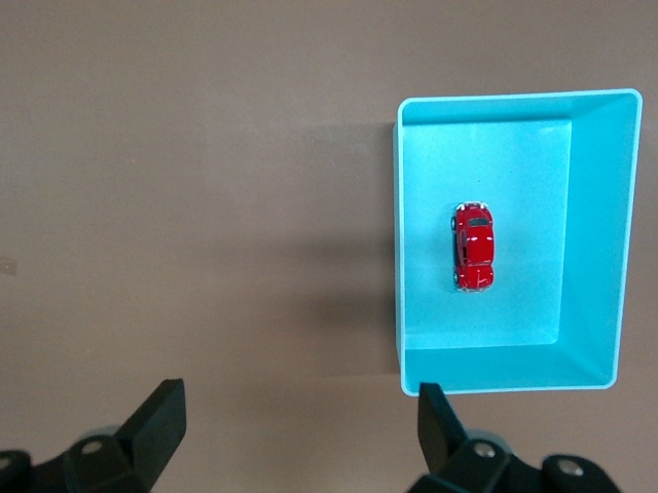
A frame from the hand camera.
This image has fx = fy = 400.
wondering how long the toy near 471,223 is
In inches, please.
4.3 in
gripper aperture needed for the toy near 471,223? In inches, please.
1.7 in
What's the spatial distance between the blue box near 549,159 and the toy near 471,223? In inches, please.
5.2 in
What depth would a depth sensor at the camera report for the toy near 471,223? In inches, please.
18.8 in
